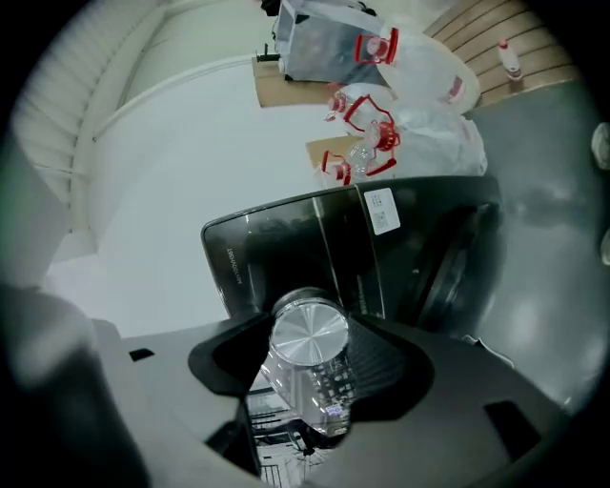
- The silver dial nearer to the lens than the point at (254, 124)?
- yes
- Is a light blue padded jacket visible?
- no
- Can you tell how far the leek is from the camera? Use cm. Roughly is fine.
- can't see any leek
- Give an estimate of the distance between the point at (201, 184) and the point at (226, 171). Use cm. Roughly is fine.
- ~17 centimeters
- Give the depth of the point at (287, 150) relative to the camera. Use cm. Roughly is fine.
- ~79 centimeters
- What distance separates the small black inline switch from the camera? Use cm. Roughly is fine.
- not found
